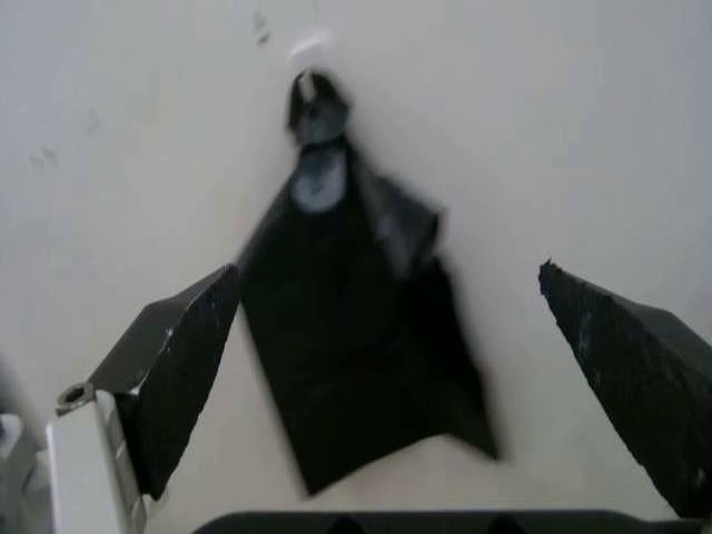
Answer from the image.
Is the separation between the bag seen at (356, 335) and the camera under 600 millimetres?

Yes.

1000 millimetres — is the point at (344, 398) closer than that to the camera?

Yes.

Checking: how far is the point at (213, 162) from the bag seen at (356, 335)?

258 millimetres.

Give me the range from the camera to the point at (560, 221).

405 millimetres.

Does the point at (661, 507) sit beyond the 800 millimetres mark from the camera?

No.

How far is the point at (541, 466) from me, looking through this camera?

508 millimetres.

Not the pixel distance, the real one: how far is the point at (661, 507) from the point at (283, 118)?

630 millimetres.

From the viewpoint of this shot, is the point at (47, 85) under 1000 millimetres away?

Yes.

